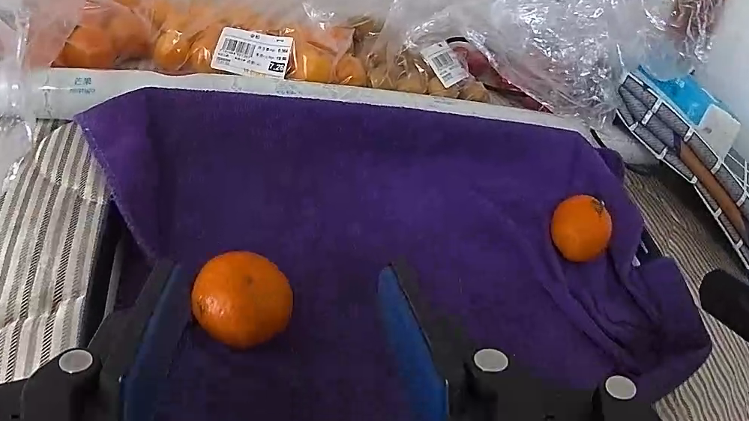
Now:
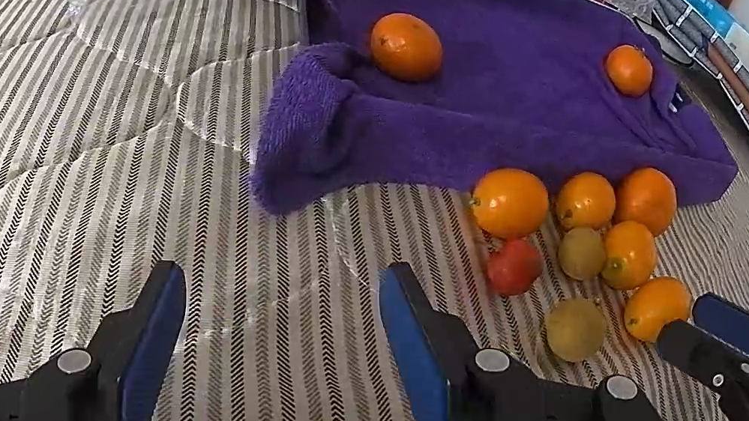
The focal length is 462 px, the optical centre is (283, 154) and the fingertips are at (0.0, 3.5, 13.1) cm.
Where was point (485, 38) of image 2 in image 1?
[380, 226]
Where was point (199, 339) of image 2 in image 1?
out of view
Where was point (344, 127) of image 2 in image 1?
out of view
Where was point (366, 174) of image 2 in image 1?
out of view
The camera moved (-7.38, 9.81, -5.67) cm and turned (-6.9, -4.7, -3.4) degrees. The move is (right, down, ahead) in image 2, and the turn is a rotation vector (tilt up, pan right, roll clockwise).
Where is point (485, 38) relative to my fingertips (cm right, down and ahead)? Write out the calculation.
Same point in image 1: (380, 226)
Lens distortion: too large to triangulate
Depth by eye ≈ 30.5 cm
Right of the camera ≈ 14.7 cm
Down from the camera ≈ -8.4 cm
From the fingertips = (right, down, depth) − fingertips = (14.7, -8.4, 30.5) − (0.0, 3.5, 13.1) = (14.7, -11.9, 17.4) cm
Between the fingers? no
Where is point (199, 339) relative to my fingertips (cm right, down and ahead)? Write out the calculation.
Same point in image 1: out of view, so can't triangulate
Depth by eye ≈ 14.6 cm
Right of the camera ≈ -2.9 cm
Down from the camera ≈ 6.3 cm
From the fingertips = (right, down, depth) − fingertips = (-2.9, 6.3, 14.6) − (0.0, 3.5, 13.1) = (-2.9, 2.8, 1.5) cm
Between the fingers? no
